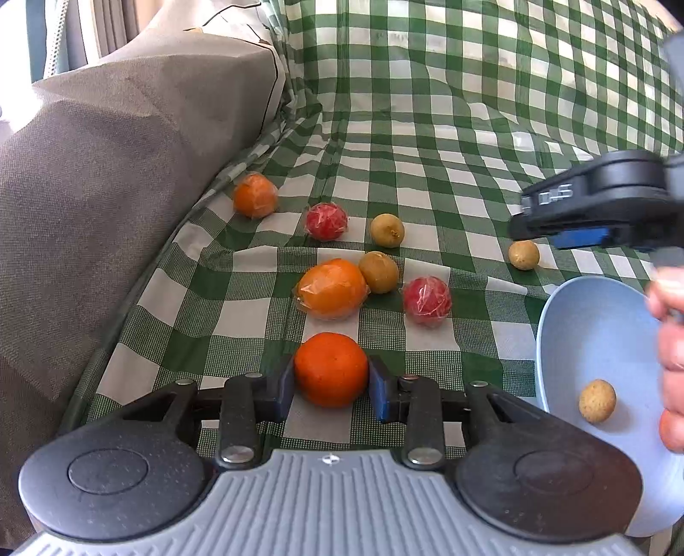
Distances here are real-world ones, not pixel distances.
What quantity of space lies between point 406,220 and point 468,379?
151 millimetres

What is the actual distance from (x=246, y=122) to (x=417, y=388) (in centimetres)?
32.0

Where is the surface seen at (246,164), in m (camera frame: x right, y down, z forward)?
(-0.087, -0.121, 0.297)

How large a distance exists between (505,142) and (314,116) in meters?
0.278

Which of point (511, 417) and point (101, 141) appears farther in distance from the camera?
point (101, 141)

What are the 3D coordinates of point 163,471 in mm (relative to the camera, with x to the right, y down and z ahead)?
(-35, 38, 50)

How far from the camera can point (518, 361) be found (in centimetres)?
16.9

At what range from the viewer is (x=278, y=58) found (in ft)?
1.016

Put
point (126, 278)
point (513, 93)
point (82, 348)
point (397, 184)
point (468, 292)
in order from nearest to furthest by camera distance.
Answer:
point (82, 348) < point (126, 278) < point (468, 292) < point (397, 184) < point (513, 93)

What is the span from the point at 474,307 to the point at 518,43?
46.8 centimetres

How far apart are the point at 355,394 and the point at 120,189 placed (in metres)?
0.180

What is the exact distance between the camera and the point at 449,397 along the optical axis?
0.305 feet

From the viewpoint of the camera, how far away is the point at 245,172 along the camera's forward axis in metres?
0.295

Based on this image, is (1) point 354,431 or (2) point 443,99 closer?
(1) point 354,431

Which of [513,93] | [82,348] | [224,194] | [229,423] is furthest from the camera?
[513,93]

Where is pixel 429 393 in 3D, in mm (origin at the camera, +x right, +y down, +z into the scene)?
(29, 33, 90)

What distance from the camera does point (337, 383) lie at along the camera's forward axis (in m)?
0.128

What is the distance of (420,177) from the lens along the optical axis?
315mm

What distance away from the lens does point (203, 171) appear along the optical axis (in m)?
0.242

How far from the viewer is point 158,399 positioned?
0.080 m

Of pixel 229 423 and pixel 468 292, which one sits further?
pixel 468 292

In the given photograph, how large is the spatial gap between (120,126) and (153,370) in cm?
15.0

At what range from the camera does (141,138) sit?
0.543ft
